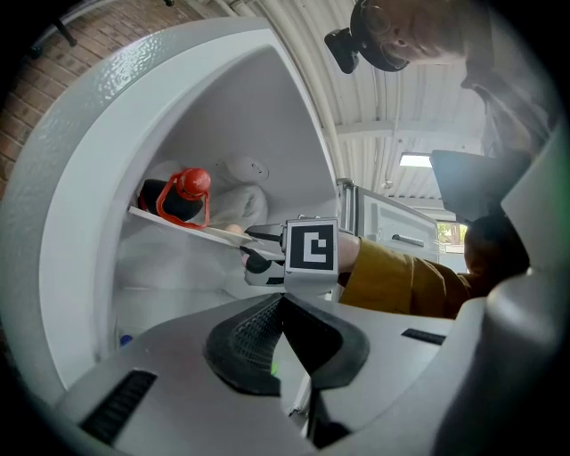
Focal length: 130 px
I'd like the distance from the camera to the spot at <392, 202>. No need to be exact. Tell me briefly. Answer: Estimated at 38 centimeters.
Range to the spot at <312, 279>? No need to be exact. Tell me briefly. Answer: The depth is 12 centimeters.
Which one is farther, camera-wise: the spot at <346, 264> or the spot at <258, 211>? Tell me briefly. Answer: I'd go with the spot at <258, 211>.
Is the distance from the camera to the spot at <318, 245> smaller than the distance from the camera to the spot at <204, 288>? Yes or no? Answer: Yes.
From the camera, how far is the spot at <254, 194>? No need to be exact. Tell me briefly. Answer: That's 40 centimeters.
